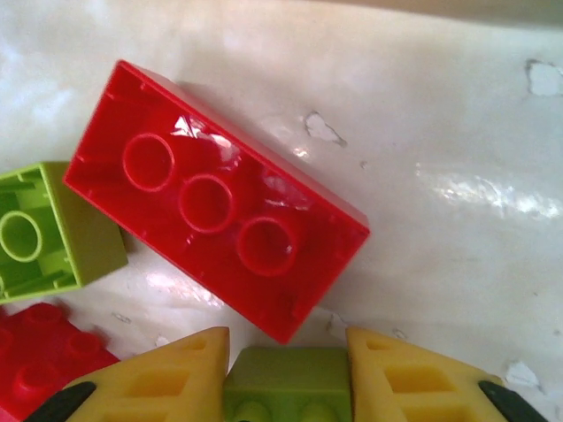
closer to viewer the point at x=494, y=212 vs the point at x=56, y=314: The point at x=494, y=212.
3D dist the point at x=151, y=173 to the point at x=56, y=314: 6.8 cm.
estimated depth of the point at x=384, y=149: 8.7 cm.
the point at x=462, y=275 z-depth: 8.8 cm.
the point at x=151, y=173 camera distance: 7.8 cm.
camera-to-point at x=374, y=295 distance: 9.3 cm.
